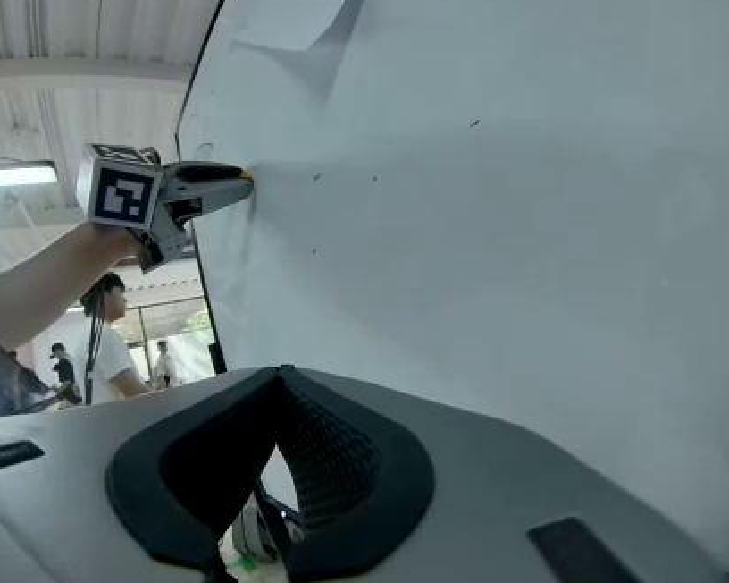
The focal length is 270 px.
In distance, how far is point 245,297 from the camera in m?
0.378

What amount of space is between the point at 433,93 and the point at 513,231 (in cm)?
10.2

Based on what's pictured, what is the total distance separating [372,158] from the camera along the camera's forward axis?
197 millimetres

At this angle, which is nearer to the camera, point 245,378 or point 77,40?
point 245,378

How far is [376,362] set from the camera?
0.791ft

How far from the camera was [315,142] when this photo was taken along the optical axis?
0.227m

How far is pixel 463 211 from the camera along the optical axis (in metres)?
0.169

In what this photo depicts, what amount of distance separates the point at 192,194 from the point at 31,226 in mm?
3398

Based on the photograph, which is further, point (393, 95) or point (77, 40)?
point (77, 40)

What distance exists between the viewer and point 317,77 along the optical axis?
0.674 feet

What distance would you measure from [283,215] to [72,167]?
277.3cm

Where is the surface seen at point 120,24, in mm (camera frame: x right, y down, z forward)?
(-1283, -1481, 613)

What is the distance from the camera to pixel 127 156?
16.8 centimetres

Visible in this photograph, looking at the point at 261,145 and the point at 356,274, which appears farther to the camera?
the point at 261,145

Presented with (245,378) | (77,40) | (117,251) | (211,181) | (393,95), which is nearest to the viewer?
(245,378)

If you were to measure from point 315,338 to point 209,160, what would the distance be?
1.243ft

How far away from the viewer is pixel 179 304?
17.369 ft

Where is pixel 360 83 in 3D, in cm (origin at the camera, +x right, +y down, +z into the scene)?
(0.6, -16.8, 18.3)

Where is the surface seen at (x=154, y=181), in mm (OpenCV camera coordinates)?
(-189, -96, 182)

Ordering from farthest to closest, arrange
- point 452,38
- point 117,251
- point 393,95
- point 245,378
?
point 117,251 → point 393,95 → point 452,38 → point 245,378

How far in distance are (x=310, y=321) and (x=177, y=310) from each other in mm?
6495

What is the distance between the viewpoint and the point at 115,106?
3.553ft

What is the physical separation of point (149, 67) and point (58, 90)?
698 mm
